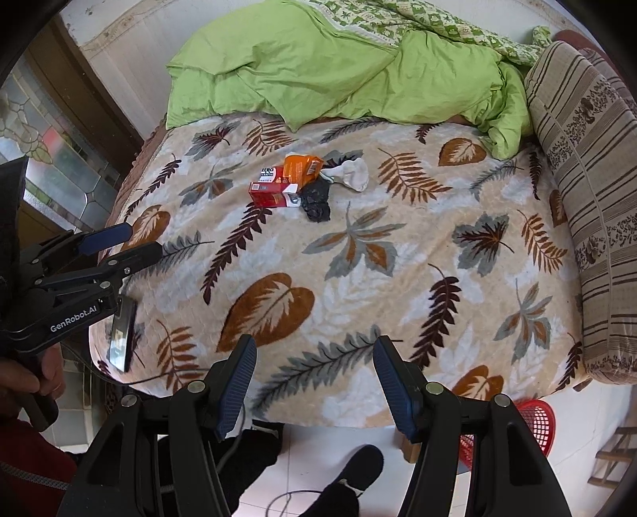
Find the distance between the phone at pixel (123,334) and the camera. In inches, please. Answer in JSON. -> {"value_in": 15.2}
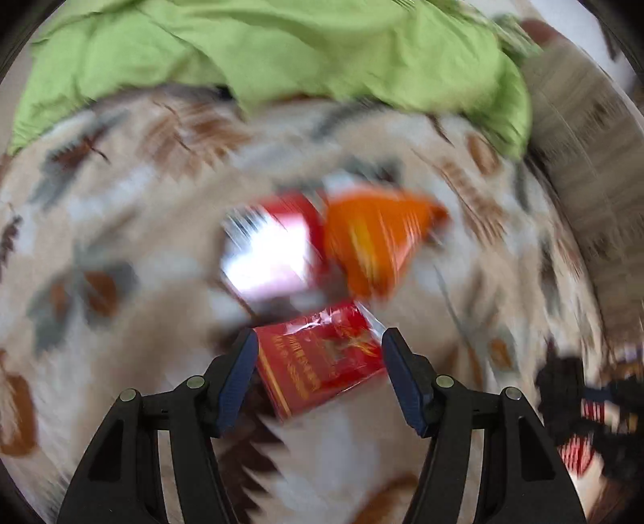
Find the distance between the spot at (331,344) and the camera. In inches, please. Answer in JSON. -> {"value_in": 5.4}
